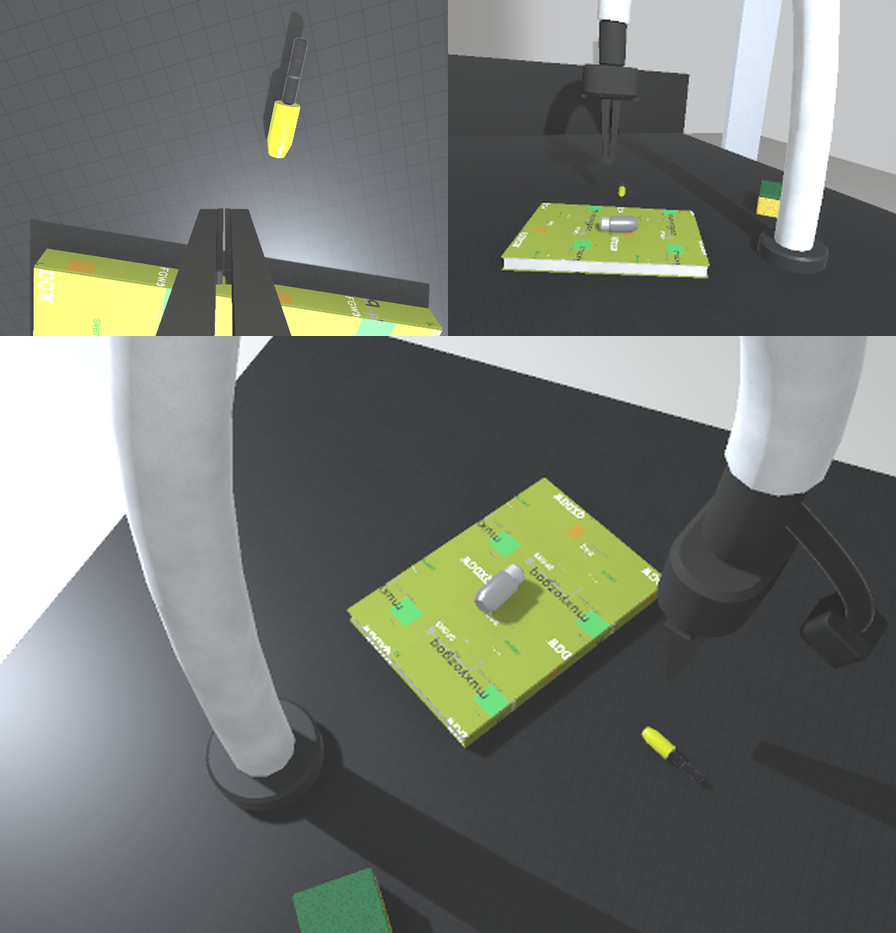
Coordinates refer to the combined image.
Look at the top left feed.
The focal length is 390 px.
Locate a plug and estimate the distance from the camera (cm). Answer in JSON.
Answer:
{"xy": [287, 104], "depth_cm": 18.3}

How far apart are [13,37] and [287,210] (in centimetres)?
16.1

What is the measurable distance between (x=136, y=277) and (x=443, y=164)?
176mm

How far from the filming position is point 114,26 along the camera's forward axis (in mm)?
178

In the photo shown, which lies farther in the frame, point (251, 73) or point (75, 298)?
point (75, 298)

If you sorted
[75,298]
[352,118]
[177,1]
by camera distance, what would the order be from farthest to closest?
1. [75,298]
2. [352,118]
3. [177,1]

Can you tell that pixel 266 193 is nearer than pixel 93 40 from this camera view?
No

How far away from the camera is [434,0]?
17.4cm

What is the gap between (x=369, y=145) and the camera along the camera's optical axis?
200 mm

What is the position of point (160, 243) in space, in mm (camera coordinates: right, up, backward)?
(-36, -43, -223)

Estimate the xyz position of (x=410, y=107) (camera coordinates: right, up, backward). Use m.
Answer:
(0.092, 0.030, -0.192)

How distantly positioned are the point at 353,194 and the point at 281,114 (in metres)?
0.07

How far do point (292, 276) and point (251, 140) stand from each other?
0.09 metres

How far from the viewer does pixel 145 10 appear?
0.576 ft

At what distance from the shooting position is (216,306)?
0.22 meters

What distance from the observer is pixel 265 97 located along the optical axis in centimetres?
19.0

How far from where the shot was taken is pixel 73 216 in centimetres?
21.6

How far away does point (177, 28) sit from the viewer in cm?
17.8
